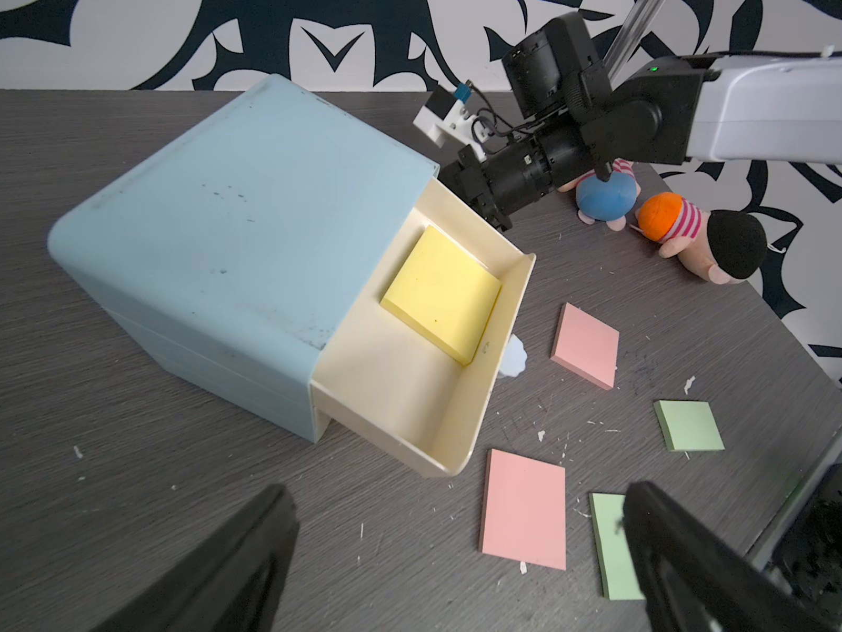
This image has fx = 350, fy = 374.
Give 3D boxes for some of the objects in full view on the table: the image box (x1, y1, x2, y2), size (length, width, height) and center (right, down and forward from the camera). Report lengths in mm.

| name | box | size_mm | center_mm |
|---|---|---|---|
| light blue drawer box | [48, 75, 535, 476] | [220, 177, 169] | [-54, -2, 274] |

